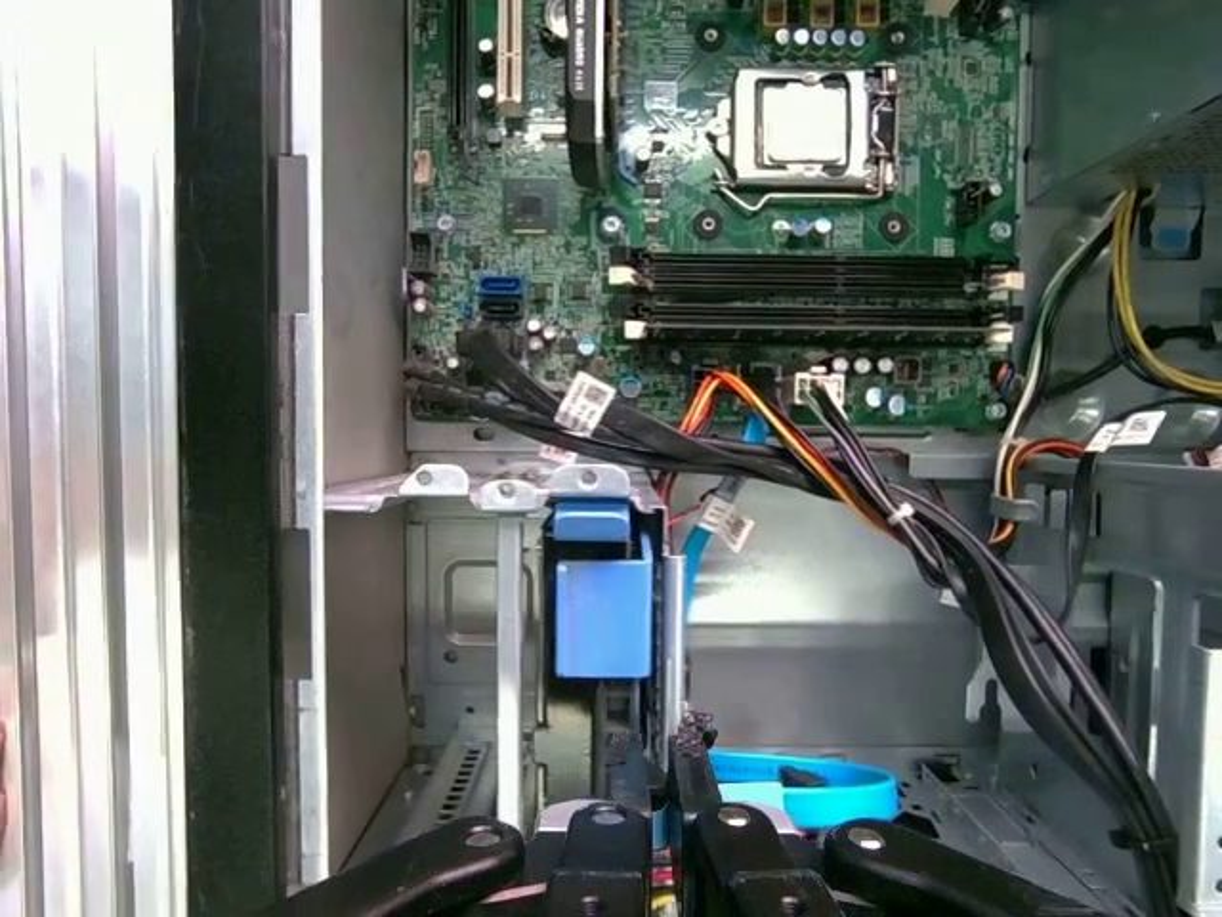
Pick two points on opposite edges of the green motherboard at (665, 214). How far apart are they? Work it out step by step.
Physical span: about 24.6 cm
Opposite edges: (409, 214), (1016, 214)
Span in pixels = 1016 - 409 = 607 px
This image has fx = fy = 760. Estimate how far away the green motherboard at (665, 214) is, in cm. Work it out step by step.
Depth = focal length * physical span / span in pixels = 760 * 24.6 / 607 = 30.8 cm
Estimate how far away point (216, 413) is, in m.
0.149
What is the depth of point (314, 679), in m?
0.159
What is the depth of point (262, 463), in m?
0.149
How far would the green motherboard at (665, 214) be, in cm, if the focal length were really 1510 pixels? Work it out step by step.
Depth = focal length * physical span / span in pixels = 1510 * 24.6 / 607 = 61.2 cm
